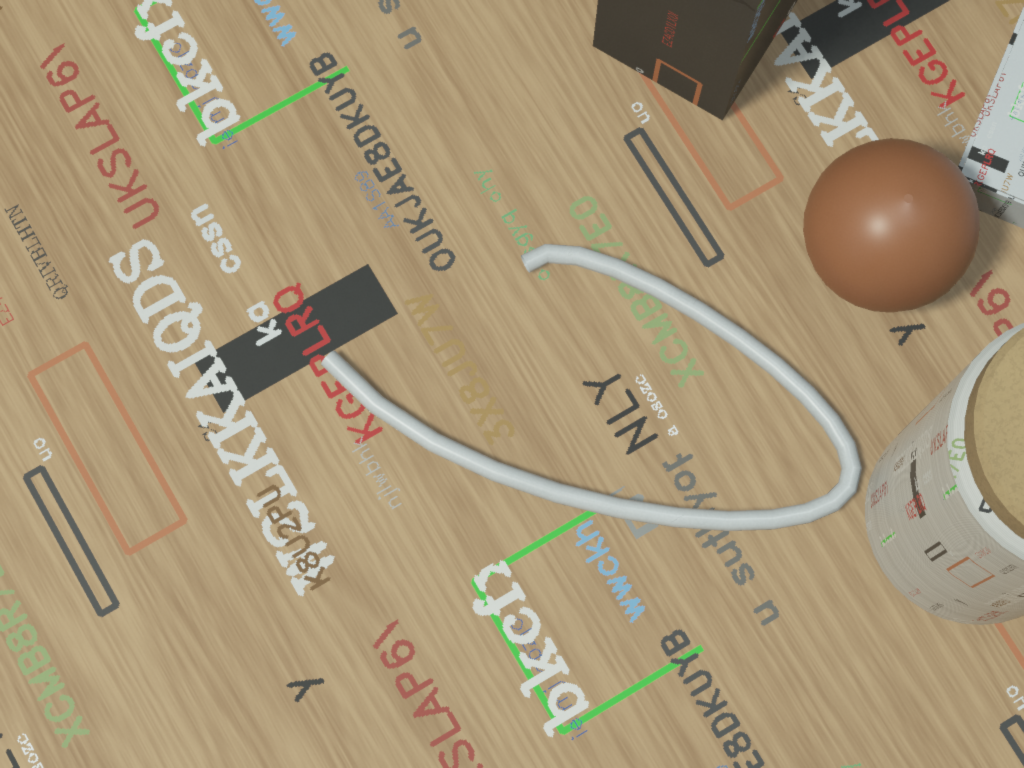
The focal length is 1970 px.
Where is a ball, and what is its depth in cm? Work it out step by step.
Position in the image: (891, 225)
Edges: (804, 218), (978, 232)
Span in pixels = sqrt((978 - 804)^2 + (232 - 218)^2) = 175 px
Physical span: about 5.5 cm
Depth = focal length * physical span / span in pixels = 1970 * 5.5 / 175 = 61.9 cm
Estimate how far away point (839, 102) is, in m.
0.683
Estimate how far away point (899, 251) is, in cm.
61.7
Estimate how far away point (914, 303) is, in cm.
63.3
